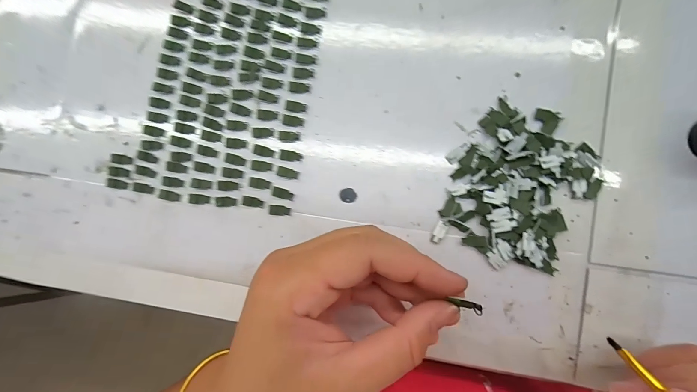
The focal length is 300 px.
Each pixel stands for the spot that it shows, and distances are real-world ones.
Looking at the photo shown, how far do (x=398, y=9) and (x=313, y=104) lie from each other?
86 millimetres

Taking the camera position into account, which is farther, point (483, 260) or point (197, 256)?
point (197, 256)

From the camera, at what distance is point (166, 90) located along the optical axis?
213 millimetres

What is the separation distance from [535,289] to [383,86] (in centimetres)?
16.3

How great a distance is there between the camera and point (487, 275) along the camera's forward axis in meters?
0.192

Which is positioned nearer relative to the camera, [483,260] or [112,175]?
[483,260]

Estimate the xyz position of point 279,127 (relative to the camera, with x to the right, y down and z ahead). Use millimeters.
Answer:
(-47, -46, 204)

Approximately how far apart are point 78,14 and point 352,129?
0.728ft

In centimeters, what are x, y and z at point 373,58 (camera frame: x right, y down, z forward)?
(1.7, -9.2, 20.3)

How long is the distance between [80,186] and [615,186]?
13.96 inches

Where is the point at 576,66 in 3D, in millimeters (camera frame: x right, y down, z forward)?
(145, -83, 193)

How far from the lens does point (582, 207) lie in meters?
0.188

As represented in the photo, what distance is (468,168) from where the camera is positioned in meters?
0.192

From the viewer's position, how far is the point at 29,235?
8.63 inches

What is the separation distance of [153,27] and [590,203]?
32.2 cm

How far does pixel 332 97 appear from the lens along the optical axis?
204 millimetres

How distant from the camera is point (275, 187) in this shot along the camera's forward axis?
20.1 cm

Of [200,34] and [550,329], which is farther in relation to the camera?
[200,34]

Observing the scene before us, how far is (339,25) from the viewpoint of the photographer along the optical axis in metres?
0.205

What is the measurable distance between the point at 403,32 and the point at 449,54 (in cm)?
3.4

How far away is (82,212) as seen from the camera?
0.708 feet
